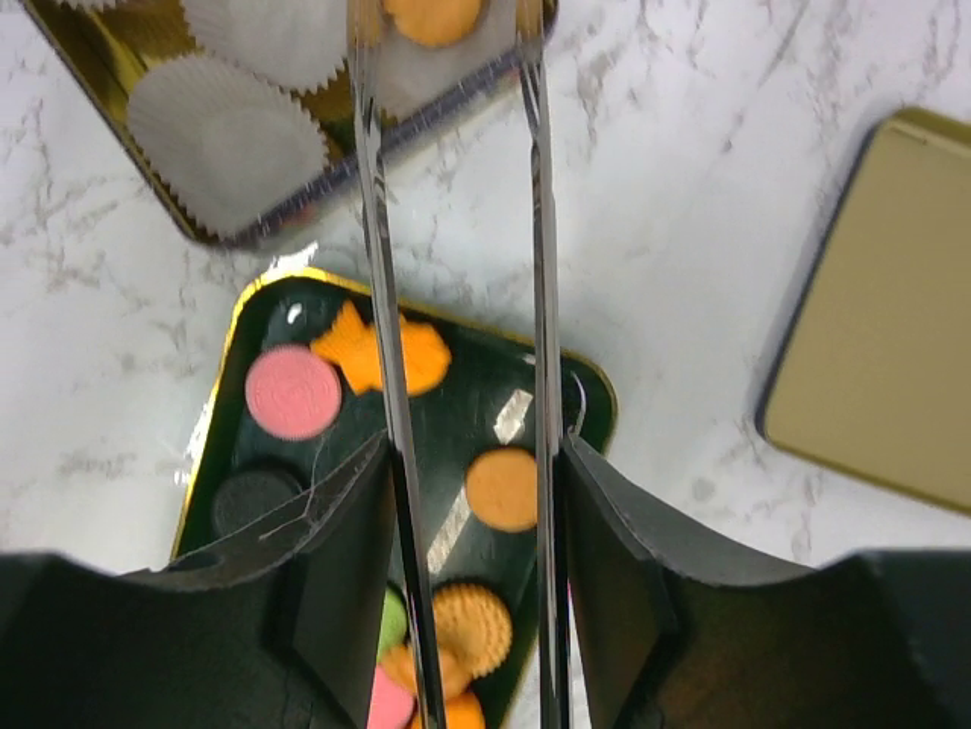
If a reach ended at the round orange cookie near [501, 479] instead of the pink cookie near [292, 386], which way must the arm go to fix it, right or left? left
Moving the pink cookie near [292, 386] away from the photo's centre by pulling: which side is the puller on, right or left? left
